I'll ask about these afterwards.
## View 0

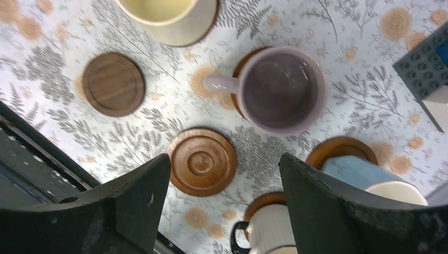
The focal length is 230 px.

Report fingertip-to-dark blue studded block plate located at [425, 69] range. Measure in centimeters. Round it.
32
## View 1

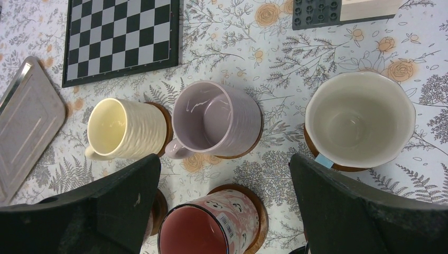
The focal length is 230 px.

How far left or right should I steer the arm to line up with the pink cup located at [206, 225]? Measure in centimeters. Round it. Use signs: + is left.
+2
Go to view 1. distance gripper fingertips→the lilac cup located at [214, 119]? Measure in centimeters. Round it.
23
